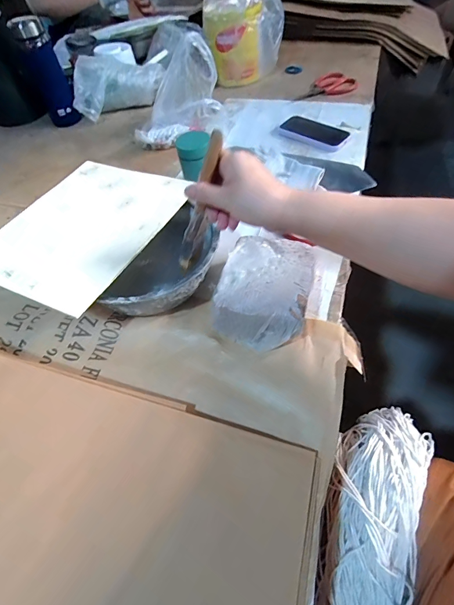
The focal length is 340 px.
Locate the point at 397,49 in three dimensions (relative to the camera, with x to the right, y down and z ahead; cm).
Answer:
(53.8, -80.0, 107.3)

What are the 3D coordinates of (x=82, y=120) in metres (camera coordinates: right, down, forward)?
(-0.379, -0.478, 0.892)

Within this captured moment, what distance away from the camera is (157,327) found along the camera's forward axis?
18.29 inches

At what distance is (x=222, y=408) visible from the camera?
39.5 cm

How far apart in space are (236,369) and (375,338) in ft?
2.80

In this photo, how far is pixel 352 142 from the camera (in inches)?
28.49

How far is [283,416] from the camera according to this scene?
15.09 inches

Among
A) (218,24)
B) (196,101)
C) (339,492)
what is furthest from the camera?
(218,24)

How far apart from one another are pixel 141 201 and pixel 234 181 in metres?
0.23

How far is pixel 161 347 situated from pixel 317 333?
206mm

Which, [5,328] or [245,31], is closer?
[5,328]

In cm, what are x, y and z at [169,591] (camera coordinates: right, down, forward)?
(-4.9, 24.6, 29.0)

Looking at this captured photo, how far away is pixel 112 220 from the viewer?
0.49 metres

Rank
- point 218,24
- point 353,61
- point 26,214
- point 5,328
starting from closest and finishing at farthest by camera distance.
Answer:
point 5,328 → point 26,214 → point 218,24 → point 353,61

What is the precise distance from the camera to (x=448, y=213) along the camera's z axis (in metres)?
0.31

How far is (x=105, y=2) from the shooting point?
51.53 inches

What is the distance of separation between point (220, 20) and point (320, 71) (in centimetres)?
40.3

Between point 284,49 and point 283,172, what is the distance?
31.14 inches

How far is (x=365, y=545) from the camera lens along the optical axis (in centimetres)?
36.5

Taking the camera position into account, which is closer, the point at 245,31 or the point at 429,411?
the point at 245,31

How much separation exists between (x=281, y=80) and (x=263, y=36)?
4.74 inches

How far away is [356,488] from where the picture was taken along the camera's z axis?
0.40 meters

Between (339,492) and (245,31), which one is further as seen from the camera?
(245,31)
